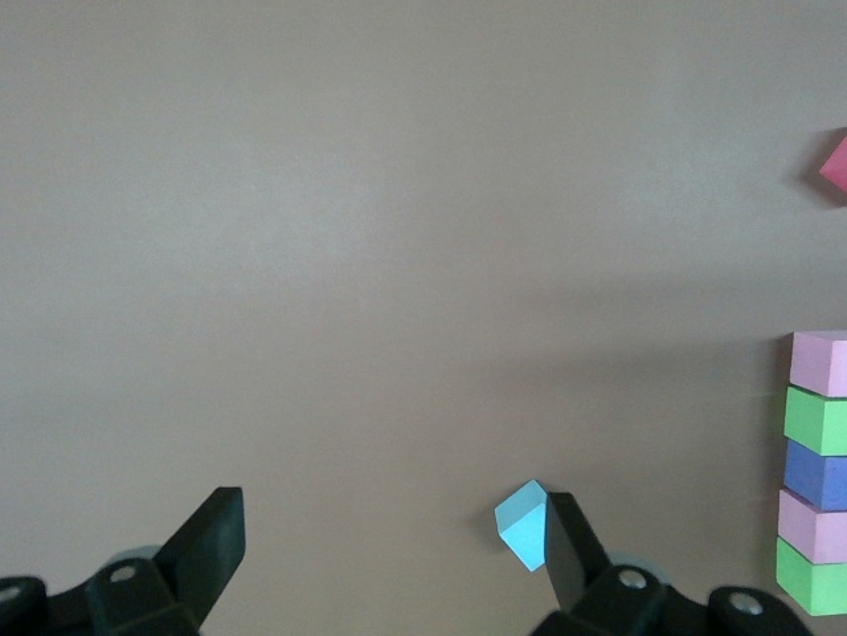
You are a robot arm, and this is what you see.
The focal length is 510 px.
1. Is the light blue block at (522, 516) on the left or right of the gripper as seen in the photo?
right
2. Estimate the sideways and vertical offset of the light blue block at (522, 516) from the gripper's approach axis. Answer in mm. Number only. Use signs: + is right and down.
[114, 185]
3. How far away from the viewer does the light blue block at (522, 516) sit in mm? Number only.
565
